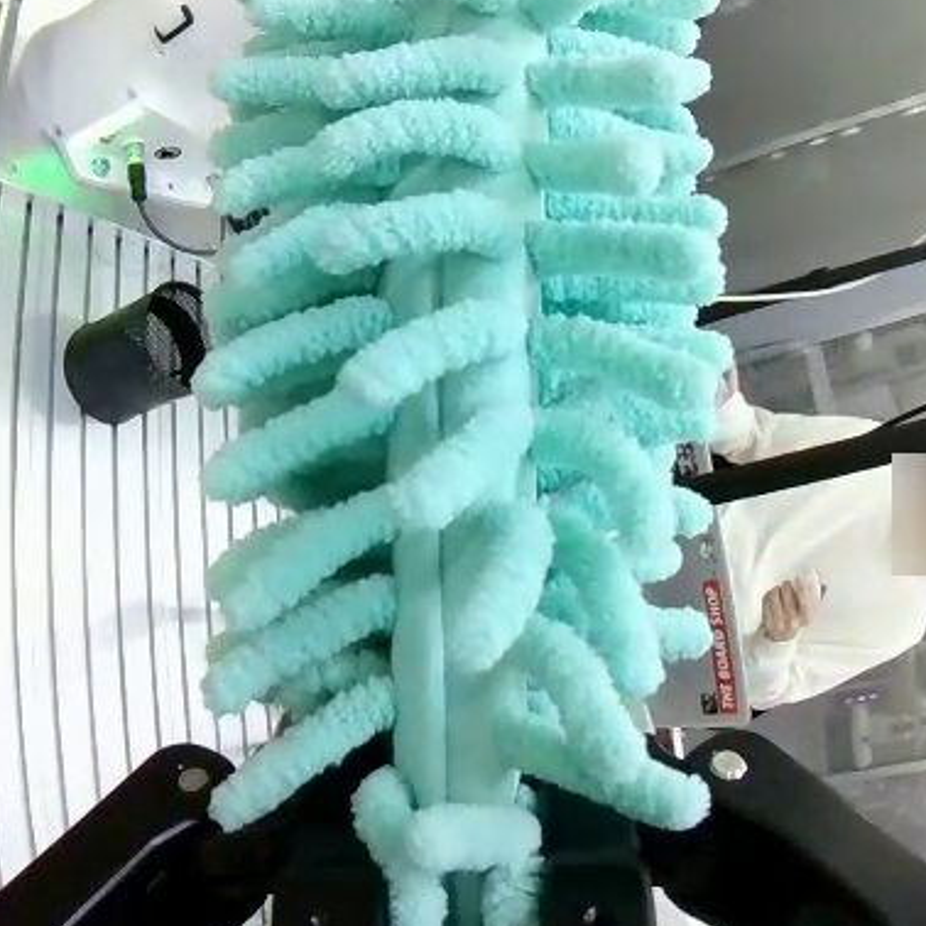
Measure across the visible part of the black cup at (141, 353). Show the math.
Actual span: about 7.7 cm
Endpoints: (118, 310), (168, 403)
Span in the image = sqrt((168 - 118)^2 + (403 - 310)^2) = 106 px
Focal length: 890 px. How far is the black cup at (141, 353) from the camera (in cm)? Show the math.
Depth = focal length * actual span / span in the image = 890 * 7.7 / 106 = 64.7 cm
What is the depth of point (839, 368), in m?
2.427
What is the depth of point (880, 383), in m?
2.349
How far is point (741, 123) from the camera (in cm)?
258.4
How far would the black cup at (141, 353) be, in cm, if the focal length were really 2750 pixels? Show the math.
Depth = focal length * actual span / span in the image = 2750 * 7.7 / 106 = 199.8 cm
